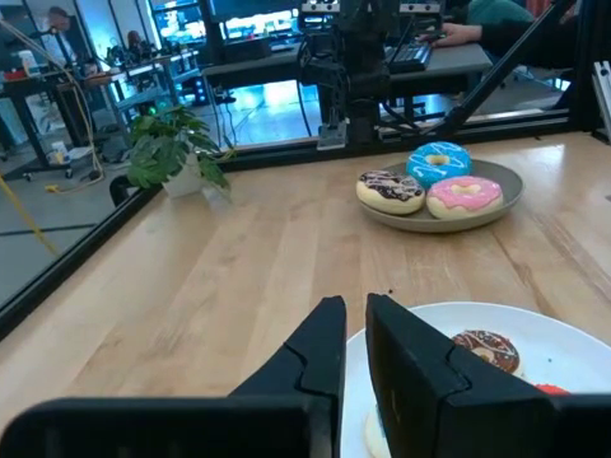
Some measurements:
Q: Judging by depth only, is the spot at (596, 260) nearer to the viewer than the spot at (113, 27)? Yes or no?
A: Yes.
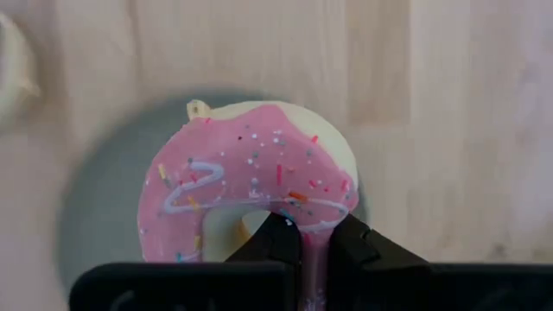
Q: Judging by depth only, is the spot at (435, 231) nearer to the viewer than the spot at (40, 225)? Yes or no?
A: No.
